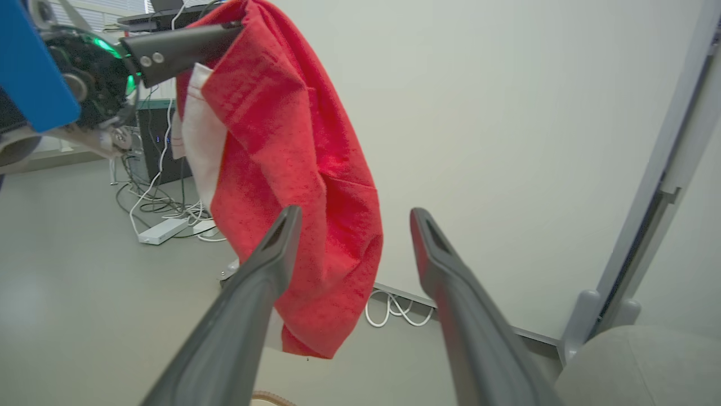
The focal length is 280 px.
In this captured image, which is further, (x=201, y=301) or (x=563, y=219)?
(x=201, y=301)

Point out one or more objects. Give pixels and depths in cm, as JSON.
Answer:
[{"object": "power strip", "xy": [163, 229], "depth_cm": 116.9}]

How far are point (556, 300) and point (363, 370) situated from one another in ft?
1.633

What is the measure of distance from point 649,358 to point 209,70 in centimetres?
54.6

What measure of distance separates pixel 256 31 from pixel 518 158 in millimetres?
610

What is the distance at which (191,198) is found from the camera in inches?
60.27

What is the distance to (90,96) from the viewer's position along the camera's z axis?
0.116m

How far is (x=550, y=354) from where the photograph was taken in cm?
71.6

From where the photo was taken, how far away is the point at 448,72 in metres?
0.598

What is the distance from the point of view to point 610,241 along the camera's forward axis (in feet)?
1.861

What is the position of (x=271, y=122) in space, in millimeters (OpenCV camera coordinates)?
(-45, -41, 141)

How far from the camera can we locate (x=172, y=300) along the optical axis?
82.3 centimetres

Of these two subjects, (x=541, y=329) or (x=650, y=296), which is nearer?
(x=650, y=296)

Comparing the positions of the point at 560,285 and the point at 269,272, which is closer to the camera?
the point at 269,272

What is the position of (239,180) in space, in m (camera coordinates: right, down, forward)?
(-0.068, -0.012, 0.159)

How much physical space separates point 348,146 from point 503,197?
58.2 centimetres

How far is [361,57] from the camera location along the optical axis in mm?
665

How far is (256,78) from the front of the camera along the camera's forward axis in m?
0.137
